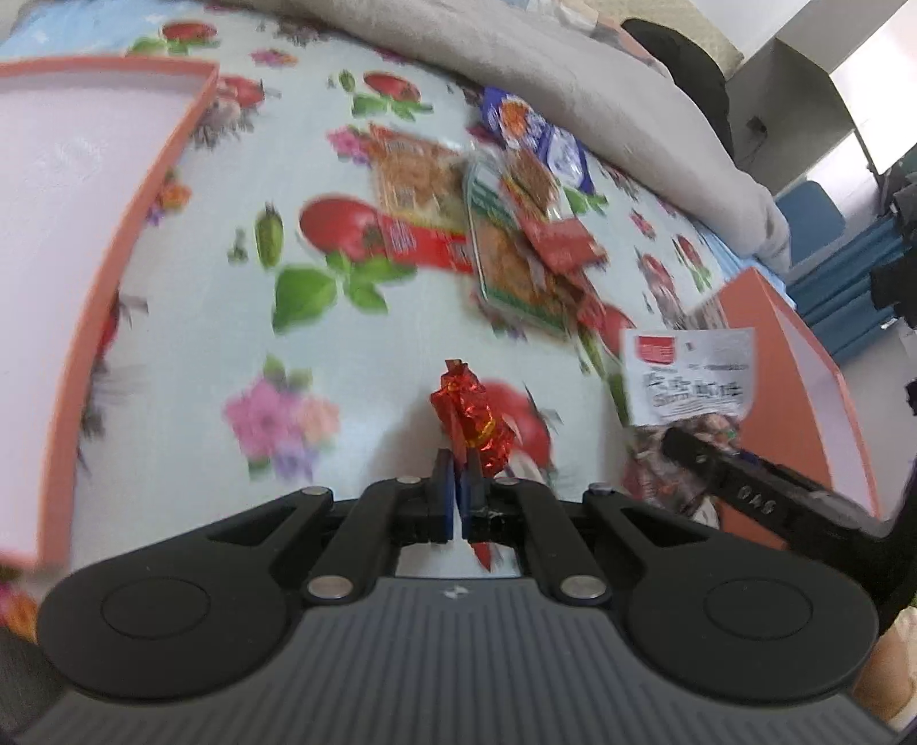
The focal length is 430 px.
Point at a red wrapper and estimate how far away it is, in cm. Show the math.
Pixel: (459, 402)
Edges: (447, 433), (490, 406)
Span in pixels = √((490 − 447)² + (433 − 406)²) = 51 px
Actual span ≈ 2.0 cm
Distance from the camera = focal length × actual span ÷ span in pixels = 430 × 2.0 ÷ 51 = 16.9 cm
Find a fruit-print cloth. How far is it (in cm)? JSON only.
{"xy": [269, 360], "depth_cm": 20.0}
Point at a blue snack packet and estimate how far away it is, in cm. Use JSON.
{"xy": [510, 120], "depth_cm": 45.6}
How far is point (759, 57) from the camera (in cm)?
130.4
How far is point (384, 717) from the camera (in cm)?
3.5
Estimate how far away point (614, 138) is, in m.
0.570
